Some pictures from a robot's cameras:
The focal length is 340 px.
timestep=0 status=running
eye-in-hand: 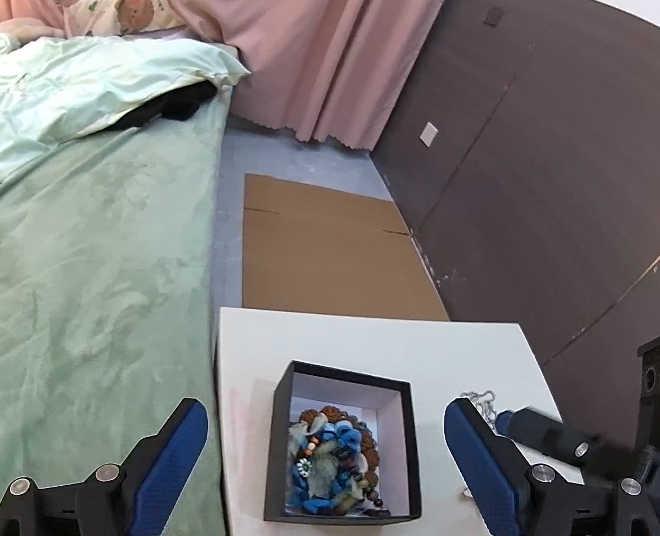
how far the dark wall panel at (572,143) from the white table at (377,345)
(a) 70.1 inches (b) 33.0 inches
(b) 33.0 inches
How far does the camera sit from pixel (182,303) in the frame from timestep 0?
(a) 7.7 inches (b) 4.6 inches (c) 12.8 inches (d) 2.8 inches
(c) 12.8 inches
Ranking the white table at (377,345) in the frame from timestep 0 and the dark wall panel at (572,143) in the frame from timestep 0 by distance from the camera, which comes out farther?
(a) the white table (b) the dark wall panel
(b) the dark wall panel
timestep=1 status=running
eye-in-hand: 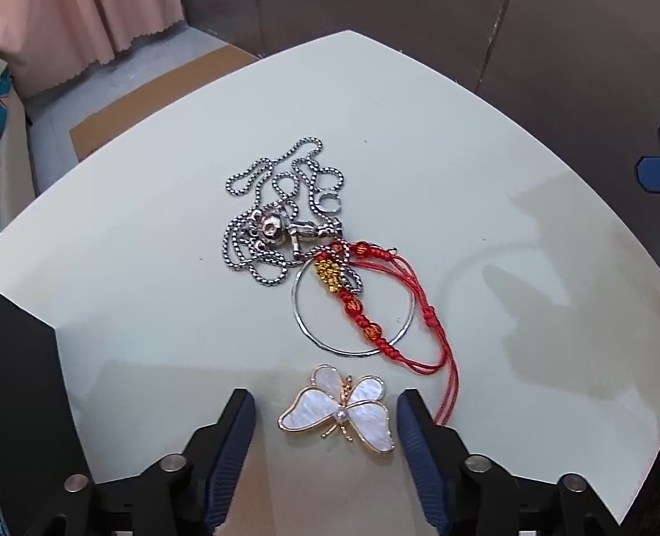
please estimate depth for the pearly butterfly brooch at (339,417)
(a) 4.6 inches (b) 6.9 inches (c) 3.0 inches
(a) 4.6 inches
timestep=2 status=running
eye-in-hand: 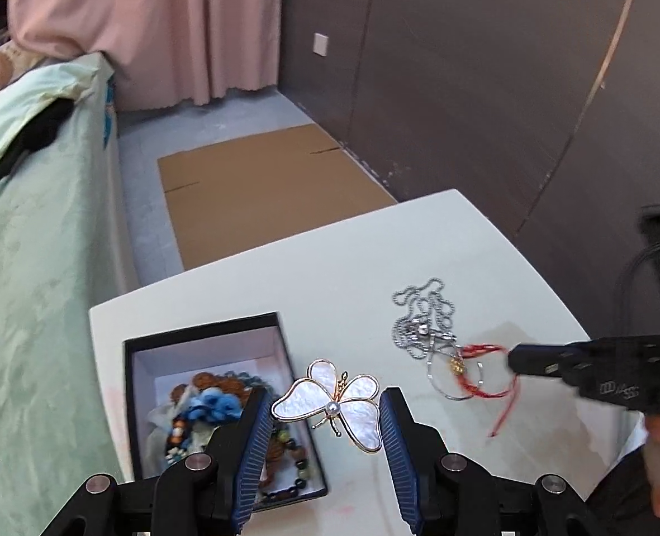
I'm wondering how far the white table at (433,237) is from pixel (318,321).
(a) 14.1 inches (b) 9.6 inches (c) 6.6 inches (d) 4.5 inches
(c) 6.6 inches
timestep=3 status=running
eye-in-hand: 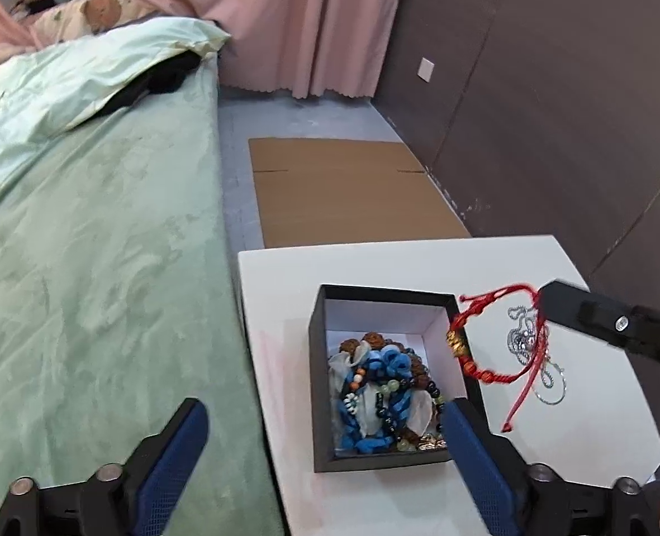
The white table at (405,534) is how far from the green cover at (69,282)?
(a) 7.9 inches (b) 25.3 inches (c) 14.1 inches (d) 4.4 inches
(c) 14.1 inches
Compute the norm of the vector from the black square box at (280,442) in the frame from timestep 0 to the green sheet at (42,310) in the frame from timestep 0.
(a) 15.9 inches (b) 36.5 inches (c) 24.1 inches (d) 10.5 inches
(d) 10.5 inches
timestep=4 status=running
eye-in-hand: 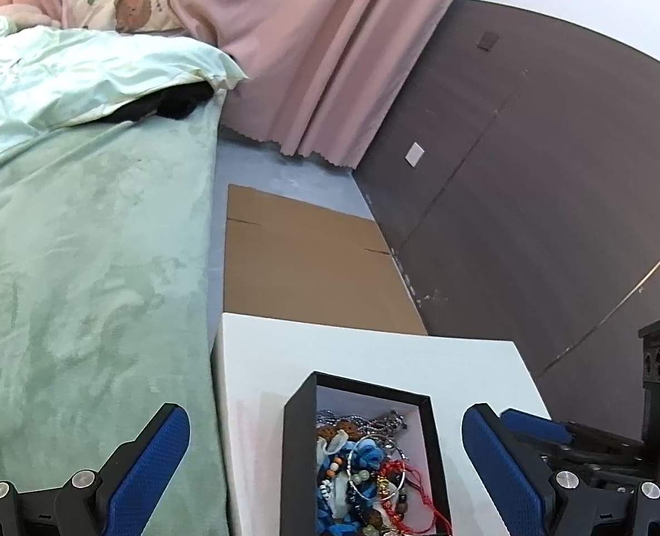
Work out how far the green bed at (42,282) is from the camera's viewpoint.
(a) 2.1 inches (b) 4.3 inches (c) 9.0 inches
(c) 9.0 inches
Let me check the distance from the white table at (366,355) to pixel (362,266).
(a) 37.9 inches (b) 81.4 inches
(a) 37.9 inches
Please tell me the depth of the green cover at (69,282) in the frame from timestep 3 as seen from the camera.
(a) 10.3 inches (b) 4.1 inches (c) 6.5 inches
(a) 10.3 inches
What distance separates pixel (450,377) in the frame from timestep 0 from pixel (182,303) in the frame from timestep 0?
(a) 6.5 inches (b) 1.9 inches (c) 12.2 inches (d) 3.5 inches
(c) 12.2 inches
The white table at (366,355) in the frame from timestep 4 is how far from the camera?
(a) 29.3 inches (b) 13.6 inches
(b) 13.6 inches
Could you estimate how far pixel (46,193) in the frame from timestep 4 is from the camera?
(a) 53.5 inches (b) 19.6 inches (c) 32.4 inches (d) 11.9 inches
(d) 11.9 inches
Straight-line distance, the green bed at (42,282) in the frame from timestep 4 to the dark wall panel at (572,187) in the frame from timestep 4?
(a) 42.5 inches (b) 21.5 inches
(a) 42.5 inches
